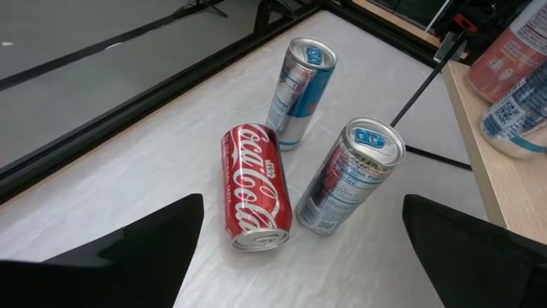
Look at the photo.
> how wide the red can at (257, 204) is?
5.8 centimetres
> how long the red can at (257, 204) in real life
12.5 centimetres
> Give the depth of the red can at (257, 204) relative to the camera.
24.1 centimetres
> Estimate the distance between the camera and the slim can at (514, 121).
21.0 centimetres
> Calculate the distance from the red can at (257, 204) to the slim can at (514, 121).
21.2 centimetres
